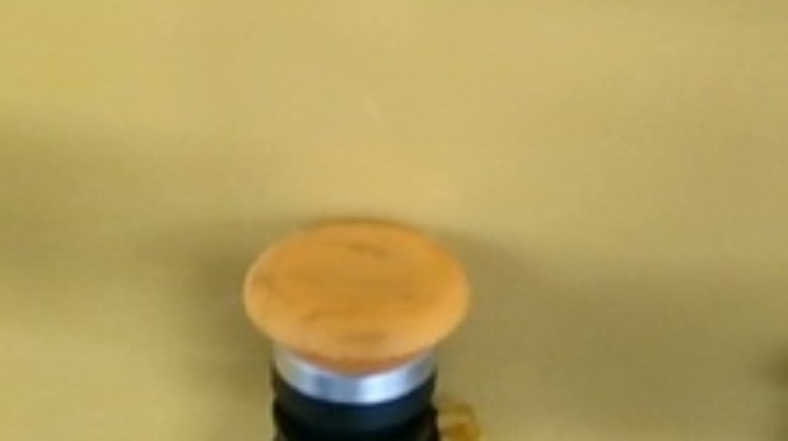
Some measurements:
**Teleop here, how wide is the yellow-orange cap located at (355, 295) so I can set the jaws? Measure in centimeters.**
3.8 cm

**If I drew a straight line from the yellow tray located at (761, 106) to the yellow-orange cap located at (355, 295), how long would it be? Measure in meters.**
0.081 m

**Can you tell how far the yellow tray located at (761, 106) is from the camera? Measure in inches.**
9.8 in

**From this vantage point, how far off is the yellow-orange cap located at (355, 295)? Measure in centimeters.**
23.2 cm

